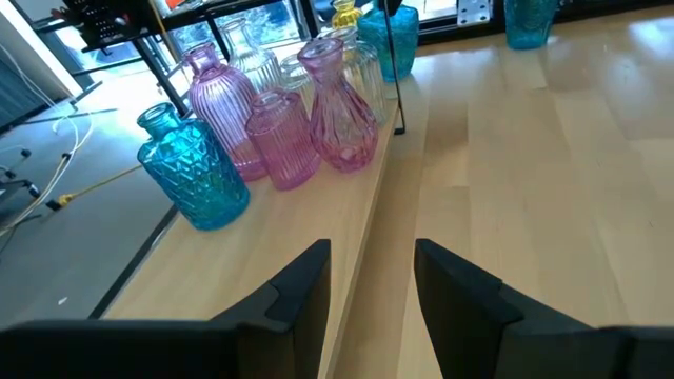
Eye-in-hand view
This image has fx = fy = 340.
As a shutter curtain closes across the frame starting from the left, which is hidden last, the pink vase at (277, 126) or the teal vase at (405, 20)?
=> the teal vase
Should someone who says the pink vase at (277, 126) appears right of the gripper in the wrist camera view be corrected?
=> yes
